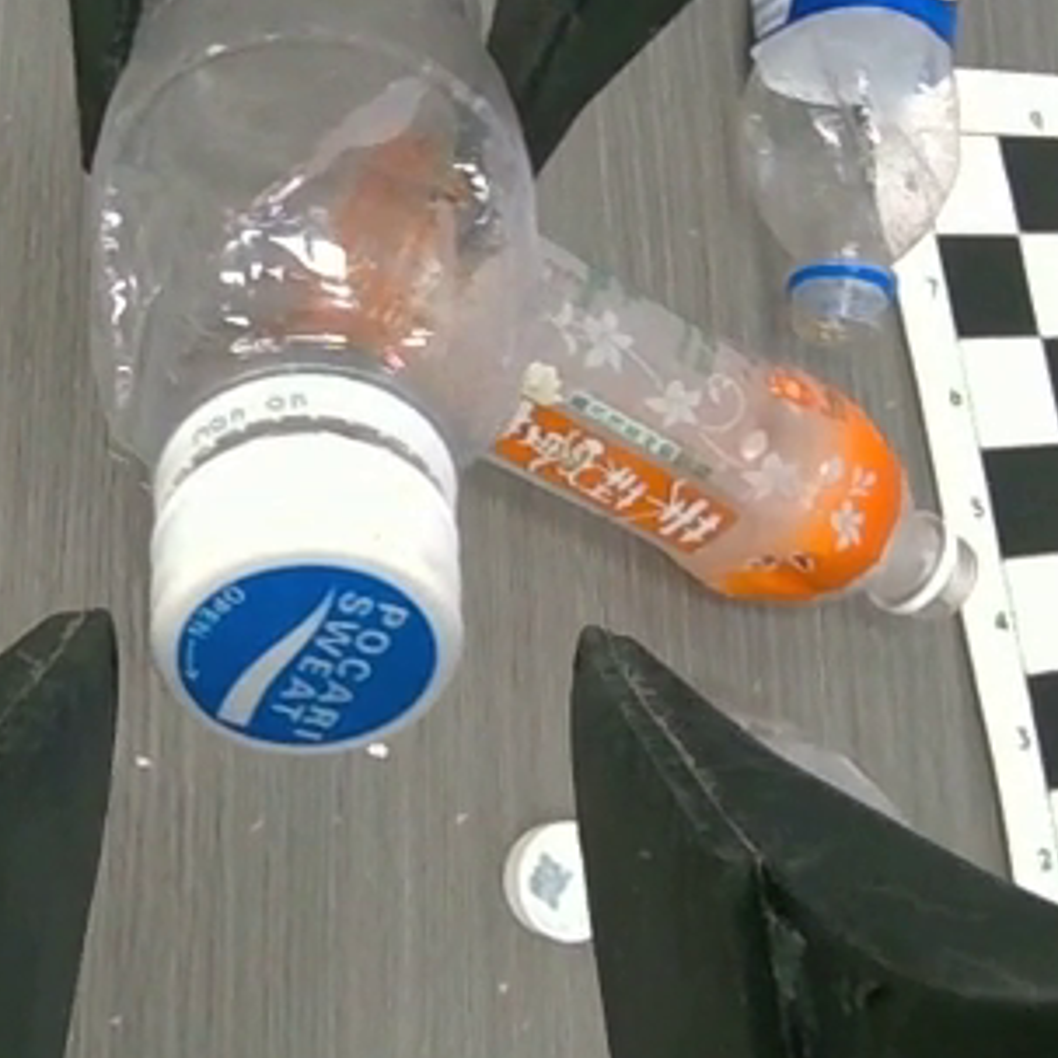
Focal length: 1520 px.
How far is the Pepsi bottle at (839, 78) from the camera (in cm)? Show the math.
Real size ≈ 6.0 cm
Endpoints: (748, 75), (953, 82)
Size in the image = √((953 - 748)² + (82 - 75)²) = 205 px
Depth = focal length × real size / size in the image = 1520 × 6.0 / 205 = 44.5 cm
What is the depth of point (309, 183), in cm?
16.9
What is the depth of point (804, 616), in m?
0.452
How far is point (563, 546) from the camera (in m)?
0.428
